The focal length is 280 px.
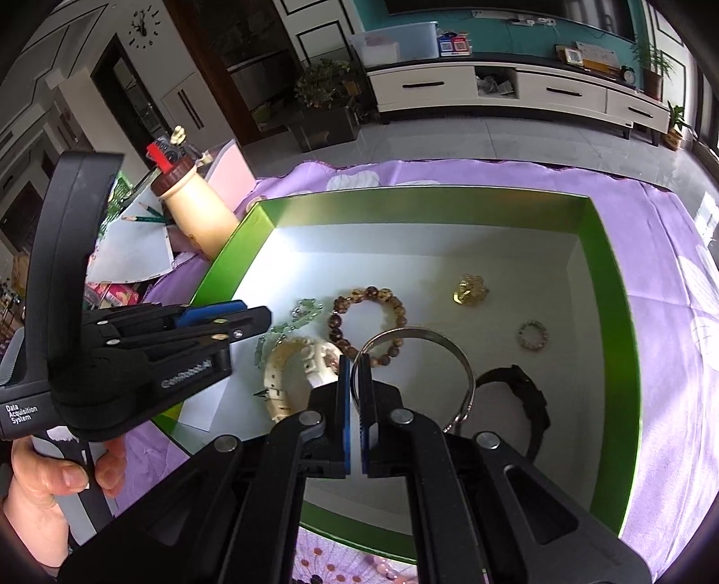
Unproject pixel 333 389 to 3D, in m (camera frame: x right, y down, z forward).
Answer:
(-0.008, 0.035, 0.096)

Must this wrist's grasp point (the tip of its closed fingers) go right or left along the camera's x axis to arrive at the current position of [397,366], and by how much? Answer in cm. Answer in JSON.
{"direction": "right", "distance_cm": 2.7}

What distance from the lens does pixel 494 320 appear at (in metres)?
0.179

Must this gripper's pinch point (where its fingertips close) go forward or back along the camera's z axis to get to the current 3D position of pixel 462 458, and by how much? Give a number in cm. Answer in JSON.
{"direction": "back", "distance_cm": 6.4}

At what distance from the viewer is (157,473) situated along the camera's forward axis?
0.572ft

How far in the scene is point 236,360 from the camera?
0.226 m

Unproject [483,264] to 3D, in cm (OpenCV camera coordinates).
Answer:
(10.3, -2.3, 20.5)

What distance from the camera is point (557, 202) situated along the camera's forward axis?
0.464 ft

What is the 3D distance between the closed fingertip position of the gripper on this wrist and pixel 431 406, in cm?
6.6

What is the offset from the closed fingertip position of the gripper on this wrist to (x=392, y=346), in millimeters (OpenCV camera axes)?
(24, 1, 61)

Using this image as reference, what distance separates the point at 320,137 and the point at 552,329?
1.661 metres

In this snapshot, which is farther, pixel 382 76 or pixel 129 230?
pixel 382 76

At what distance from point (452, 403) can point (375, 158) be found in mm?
1325

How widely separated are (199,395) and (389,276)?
18.8cm

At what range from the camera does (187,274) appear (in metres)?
0.341

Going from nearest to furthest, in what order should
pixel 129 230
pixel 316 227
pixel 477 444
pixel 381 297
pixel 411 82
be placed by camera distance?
1. pixel 477 444
2. pixel 381 297
3. pixel 316 227
4. pixel 129 230
5. pixel 411 82

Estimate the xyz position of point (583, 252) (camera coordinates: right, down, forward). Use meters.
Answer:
(0.158, -0.028, 0.142)

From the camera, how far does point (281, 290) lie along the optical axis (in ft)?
0.852

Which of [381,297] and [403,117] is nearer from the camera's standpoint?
[381,297]

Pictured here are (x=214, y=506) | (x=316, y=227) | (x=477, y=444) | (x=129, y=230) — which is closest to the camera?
(x=214, y=506)

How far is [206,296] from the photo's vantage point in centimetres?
19.3

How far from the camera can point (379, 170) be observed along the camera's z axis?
1.109 ft

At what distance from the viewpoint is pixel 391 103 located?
134.0 centimetres

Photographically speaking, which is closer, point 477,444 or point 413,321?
point 477,444

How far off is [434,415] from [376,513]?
0.241 feet

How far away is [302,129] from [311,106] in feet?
0.857

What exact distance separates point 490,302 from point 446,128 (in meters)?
1.481
